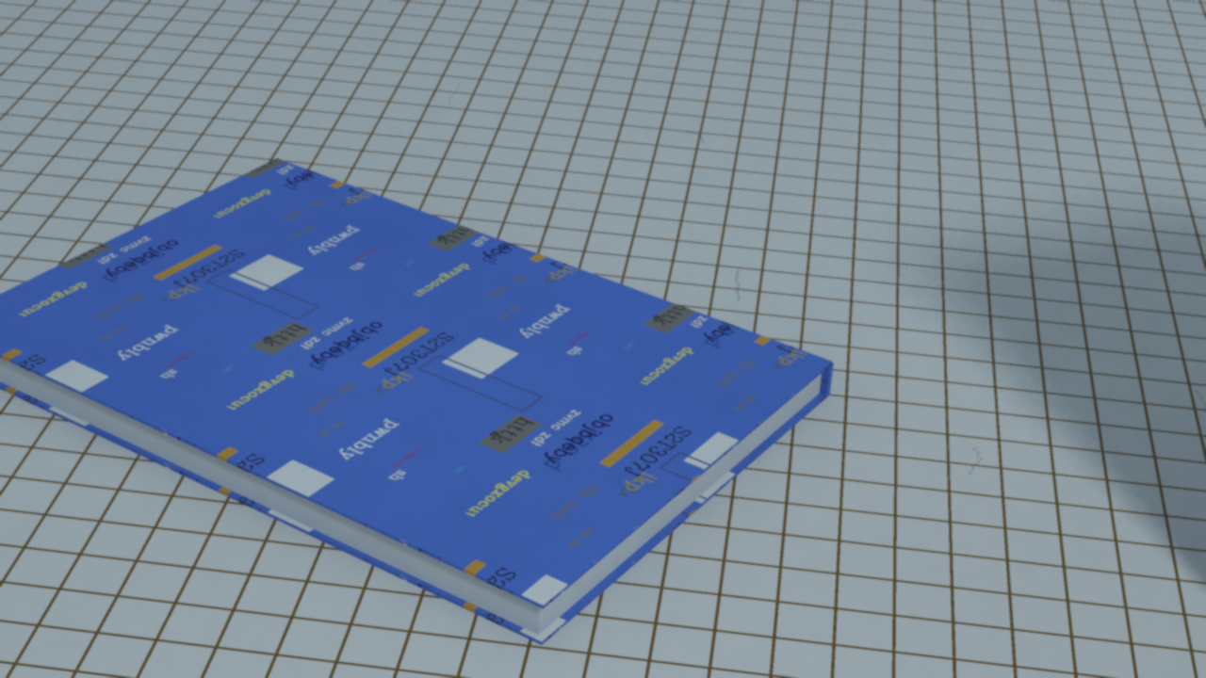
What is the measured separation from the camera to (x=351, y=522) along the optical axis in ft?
1.563

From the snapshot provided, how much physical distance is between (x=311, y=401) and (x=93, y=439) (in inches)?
2.18

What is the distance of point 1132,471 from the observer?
52.7 centimetres

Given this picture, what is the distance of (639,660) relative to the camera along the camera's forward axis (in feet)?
1.480

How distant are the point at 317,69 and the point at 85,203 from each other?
0.125 m

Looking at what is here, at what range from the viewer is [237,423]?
0.505 metres

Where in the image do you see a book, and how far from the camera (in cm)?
[405,387], 52.3 cm

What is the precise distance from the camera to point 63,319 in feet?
1.784

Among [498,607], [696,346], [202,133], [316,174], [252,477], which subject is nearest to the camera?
[498,607]

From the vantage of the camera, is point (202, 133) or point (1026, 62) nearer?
point (202, 133)

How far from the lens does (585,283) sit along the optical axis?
0.575m

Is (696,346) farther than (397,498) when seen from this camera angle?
Yes

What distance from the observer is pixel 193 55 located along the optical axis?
2.393 feet

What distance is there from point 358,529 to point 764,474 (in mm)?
106

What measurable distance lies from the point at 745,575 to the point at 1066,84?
333mm

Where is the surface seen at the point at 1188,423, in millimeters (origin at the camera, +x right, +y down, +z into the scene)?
(156, 22, 548)

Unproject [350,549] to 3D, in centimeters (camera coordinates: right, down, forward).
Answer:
(-5.9, 4.9, 47.9)

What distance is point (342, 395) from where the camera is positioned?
518 millimetres
